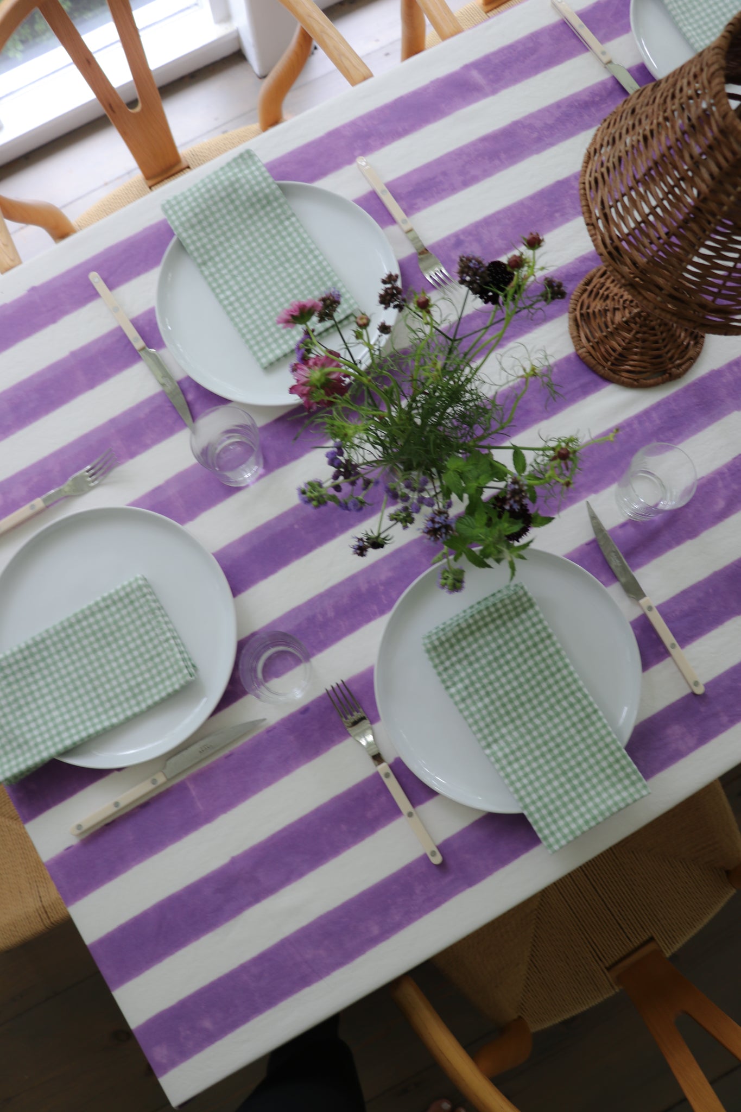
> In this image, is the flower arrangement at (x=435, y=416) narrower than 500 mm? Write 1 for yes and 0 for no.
1
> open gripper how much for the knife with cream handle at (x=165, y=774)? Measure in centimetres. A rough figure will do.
Roughly 2 cm
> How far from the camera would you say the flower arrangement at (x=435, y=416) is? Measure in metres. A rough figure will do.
Roughly 0.95 m
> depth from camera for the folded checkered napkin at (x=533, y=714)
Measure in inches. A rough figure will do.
Roughly 41 in
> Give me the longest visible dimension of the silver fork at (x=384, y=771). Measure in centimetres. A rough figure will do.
Roughly 22 cm
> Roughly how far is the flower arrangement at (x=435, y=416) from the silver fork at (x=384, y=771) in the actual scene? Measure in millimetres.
Roughly 371 mm
